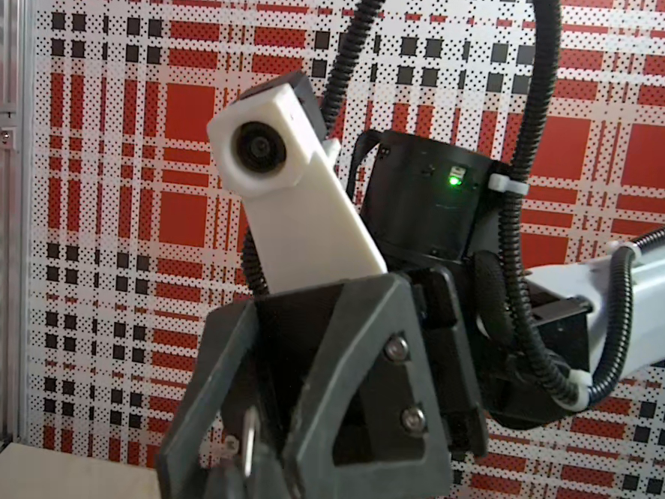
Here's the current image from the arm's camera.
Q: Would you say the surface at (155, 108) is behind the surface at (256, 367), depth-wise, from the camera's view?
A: Yes.
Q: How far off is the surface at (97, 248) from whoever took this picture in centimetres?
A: 70.0 cm.
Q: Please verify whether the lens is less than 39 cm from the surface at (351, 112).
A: No.
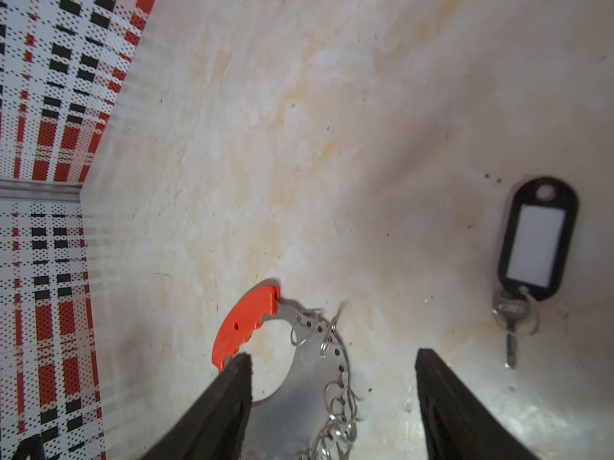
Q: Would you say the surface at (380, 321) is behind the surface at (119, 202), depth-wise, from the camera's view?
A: No.
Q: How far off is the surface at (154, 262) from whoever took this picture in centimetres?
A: 37.6 cm.
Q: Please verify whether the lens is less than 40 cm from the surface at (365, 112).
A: Yes.
